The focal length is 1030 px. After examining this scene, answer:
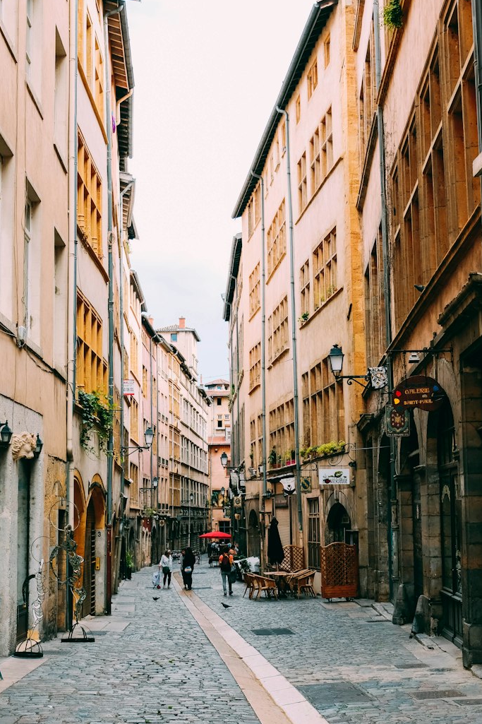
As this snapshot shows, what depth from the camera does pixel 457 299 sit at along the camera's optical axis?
460 inches

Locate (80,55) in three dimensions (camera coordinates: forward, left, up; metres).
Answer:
(22.45, 3.50, 6.65)

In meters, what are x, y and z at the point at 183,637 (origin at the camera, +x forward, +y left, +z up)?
(17.52, 0.98, -4.73)

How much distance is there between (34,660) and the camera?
1342 centimetres

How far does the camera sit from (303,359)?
3575 centimetres

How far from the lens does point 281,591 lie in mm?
28408

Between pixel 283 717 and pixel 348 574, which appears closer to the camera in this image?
pixel 283 717

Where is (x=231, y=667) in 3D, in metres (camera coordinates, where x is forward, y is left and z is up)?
(13.09, 0.12, -3.93)

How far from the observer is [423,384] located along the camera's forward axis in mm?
13347

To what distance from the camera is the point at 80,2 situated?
22.8 meters

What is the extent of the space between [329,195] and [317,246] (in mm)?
2440

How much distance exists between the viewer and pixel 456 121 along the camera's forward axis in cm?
1355

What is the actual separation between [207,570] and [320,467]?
35.3 meters

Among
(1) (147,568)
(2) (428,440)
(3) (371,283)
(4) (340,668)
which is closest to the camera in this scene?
(4) (340,668)

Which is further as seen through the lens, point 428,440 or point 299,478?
point 299,478

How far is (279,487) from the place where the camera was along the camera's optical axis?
131ft

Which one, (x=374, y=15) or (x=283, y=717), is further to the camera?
(x=374, y=15)

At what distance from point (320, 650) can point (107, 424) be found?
31.4 feet

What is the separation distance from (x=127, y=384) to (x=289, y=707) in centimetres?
2534

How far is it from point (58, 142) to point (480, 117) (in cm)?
1008

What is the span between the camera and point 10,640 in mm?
13648

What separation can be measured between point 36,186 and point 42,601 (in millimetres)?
6527

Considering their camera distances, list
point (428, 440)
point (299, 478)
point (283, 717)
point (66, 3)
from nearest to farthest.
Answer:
point (283, 717) < point (428, 440) < point (66, 3) < point (299, 478)
